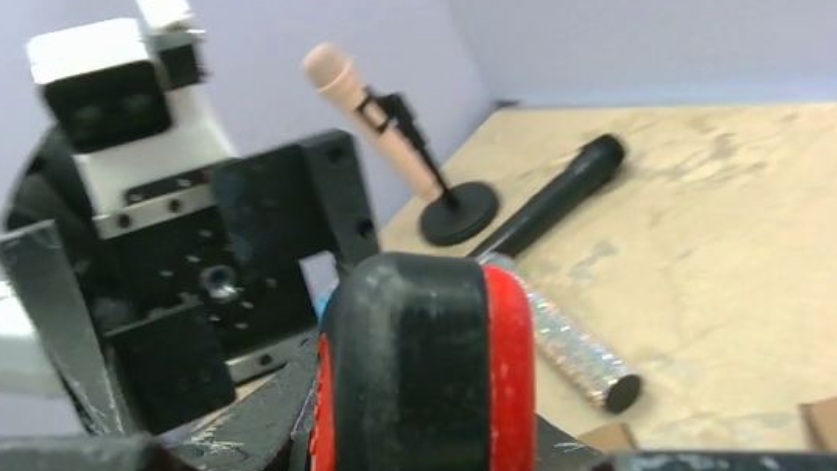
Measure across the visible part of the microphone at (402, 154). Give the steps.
Actual span ≈ 29.1 cm
Edge pixels: (306, 55), (477, 232)
Span in the image = √((477 − 306)² + (232 − 55)²) = 246 px
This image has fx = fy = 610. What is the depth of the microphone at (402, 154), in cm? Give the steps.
Depth = focal length × actual span / span in the image = 610 × 29.1 / 246 = 72.2 cm
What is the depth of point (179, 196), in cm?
24.9
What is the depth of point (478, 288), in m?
0.065
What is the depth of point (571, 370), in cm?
50.4
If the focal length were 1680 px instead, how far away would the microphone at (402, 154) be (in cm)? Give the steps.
Depth = focal length × actual span / span in the image = 1680 × 29.1 / 246 = 198.7 cm
